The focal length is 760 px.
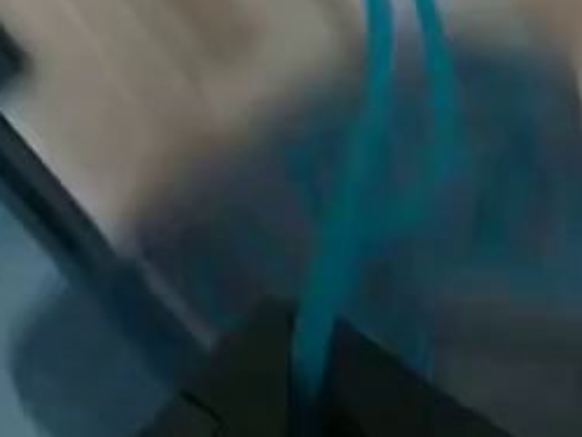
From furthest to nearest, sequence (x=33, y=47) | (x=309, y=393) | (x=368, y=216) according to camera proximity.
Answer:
1. (x=368, y=216)
2. (x=33, y=47)
3. (x=309, y=393)

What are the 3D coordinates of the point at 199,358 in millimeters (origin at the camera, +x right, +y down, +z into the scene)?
(-32, 49, 266)

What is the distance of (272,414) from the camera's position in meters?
0.072

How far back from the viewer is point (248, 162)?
0.775 feet

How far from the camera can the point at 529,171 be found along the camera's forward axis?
0.235 m

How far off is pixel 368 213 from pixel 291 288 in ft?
0.119

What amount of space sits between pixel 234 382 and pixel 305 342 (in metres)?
0.015

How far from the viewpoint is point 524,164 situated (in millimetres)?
234

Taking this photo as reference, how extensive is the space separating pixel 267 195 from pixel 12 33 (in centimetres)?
9.2

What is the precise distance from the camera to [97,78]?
0.226 m

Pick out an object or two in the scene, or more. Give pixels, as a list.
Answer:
- grey-blue band (363, 171)

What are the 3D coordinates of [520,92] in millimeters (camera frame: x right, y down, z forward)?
(65, -36, 226)

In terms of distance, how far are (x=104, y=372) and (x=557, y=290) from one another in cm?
15.6

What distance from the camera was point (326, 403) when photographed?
0.083 m

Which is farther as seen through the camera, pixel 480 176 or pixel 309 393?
pixel 480 176

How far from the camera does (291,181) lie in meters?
0.238

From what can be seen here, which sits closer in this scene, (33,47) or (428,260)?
(33,47)

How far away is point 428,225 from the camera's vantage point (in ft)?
0.799
